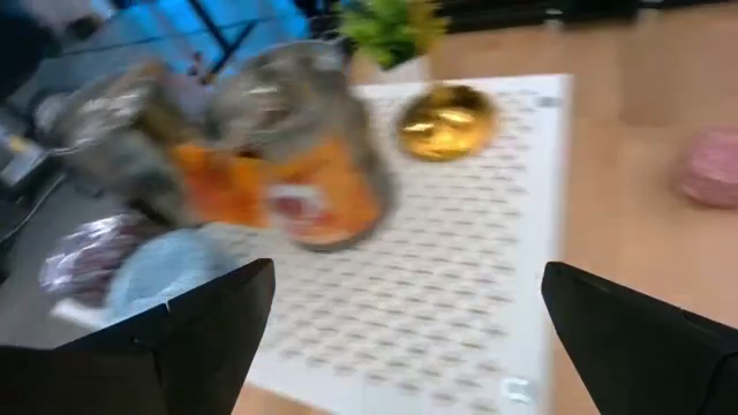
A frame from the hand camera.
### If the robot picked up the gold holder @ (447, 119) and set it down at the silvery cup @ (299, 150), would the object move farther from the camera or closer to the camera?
Closer

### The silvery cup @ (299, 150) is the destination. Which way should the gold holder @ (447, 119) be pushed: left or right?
Left

